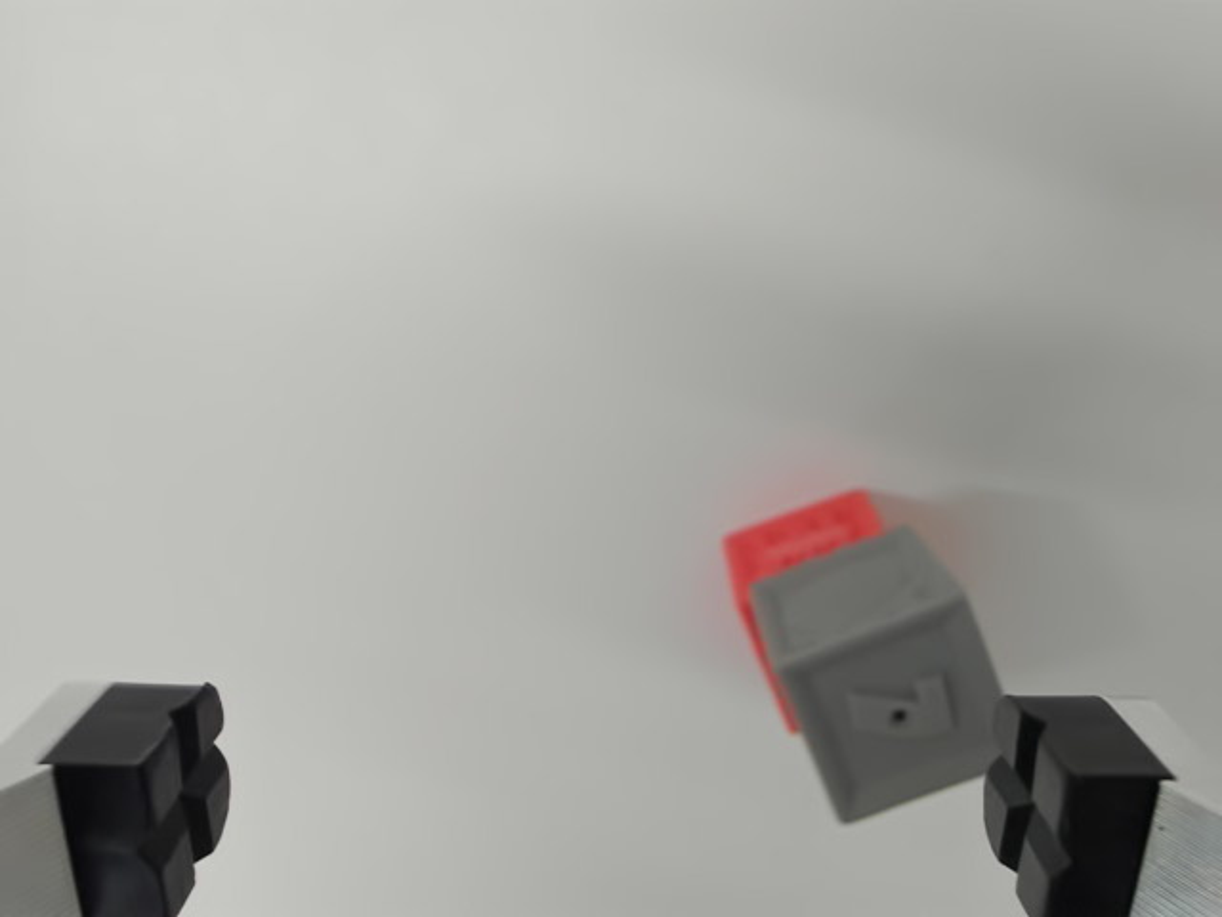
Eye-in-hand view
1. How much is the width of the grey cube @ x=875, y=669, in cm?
5.3cm
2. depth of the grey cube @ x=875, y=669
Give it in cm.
25.9cm
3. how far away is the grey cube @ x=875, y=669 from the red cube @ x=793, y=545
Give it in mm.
81mm
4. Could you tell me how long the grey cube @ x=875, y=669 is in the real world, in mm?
74mm
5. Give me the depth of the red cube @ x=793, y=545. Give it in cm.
33.5cm
